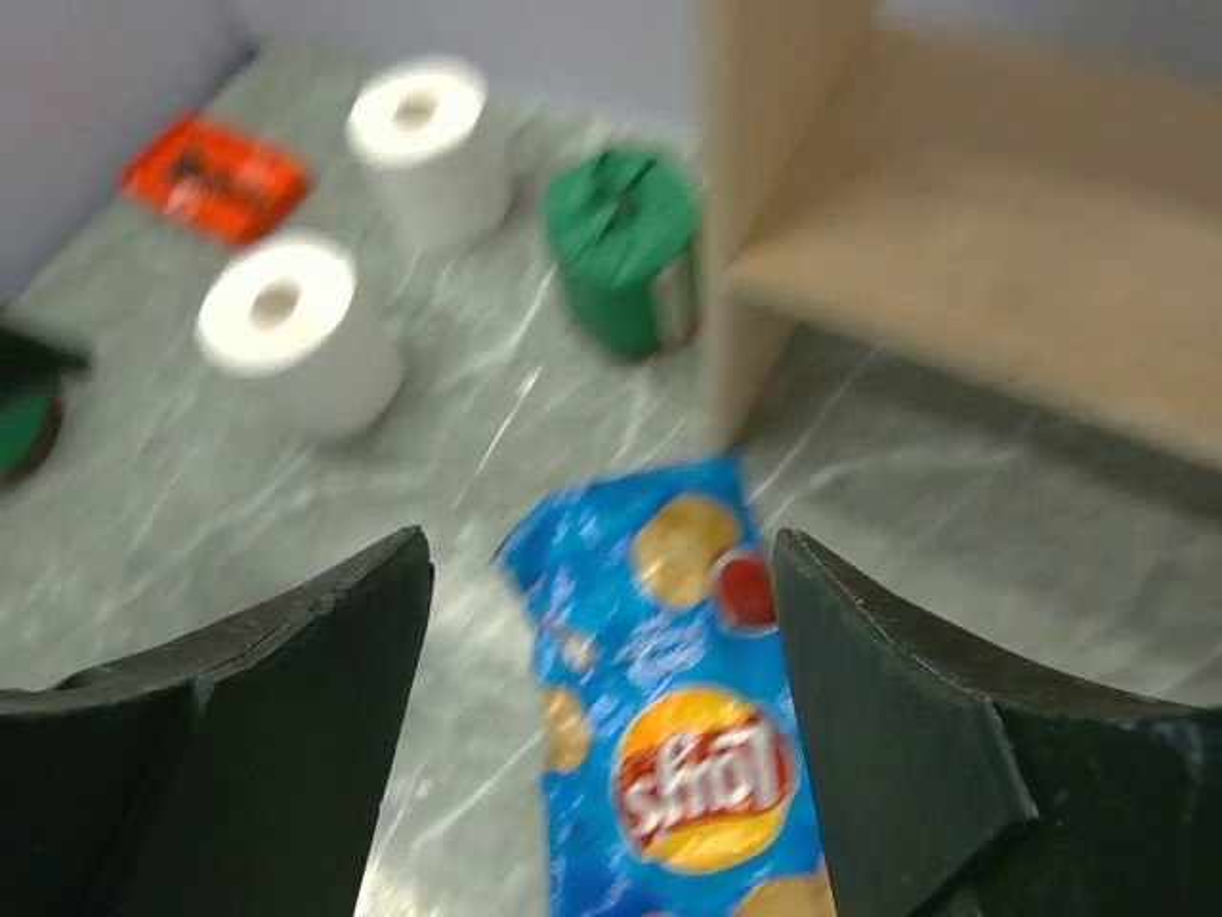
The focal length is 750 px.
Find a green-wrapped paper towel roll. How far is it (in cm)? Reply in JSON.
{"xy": [621, 214], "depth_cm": 50.1}
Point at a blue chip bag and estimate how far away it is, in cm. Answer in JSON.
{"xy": [676, 784], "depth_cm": 41.6}
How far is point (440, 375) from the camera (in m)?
0.602
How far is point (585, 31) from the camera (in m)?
0.646
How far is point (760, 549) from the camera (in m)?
0.493
